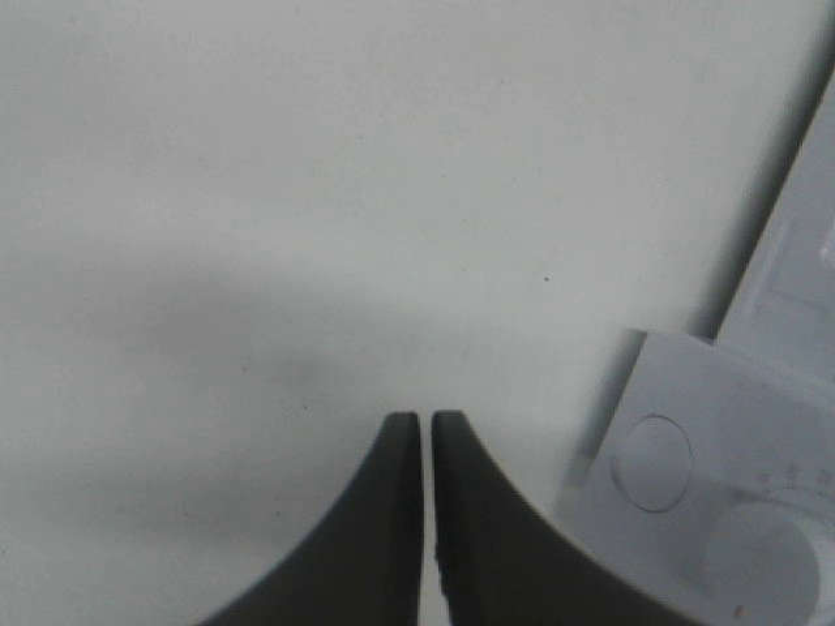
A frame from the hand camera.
Can I get the width of the round button? Report lengths in m. Round it. Tell me briefly. -> 0.03 metres, roughly.
what is distance of the round button to the camera
Report lengths in m. Round it. Tell me briefly. -> That's 0.23 metres.
